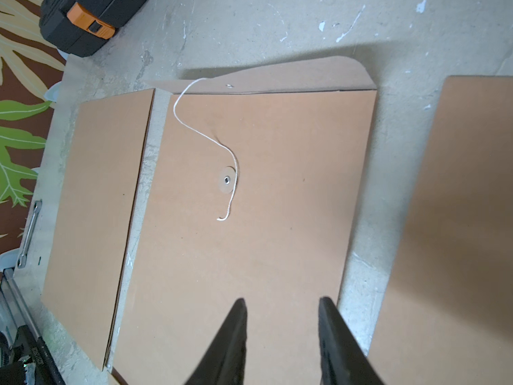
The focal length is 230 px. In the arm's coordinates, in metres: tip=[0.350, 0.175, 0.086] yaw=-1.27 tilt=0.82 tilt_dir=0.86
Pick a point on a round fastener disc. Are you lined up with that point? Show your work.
Round fastener disc: at (226, 181)
Going straight down, the gripper lands at: (336, 279)
Error right in the picture ≈ -0.107 m
Error up in the picture ≈ 0.075 m
Picture right, in the arm's axes = (cos(yaw), sin(yaw)) = (cos(-1.27), sin(-1.27)) = (0.296, -0.955)
Picture up, in the arm's axes = (-sin(yaw), cos(yaw)) = (0.955, 0.296)
Move = error right × picture right + error up × picture up = -0.107 × (0.296, -0.955) + 0.075 × (0.955, 0.296) = (0.040, 0.124) m
New position = tip + move = (0.350, 0.175) + (0.040, 0.124) = (0.390, 0.299) m
Distance to move = √(0.040² + 0.124²) = 0.130 m
Lined up (within 0.02 m)? 0.130 ≥ 0.02, so no
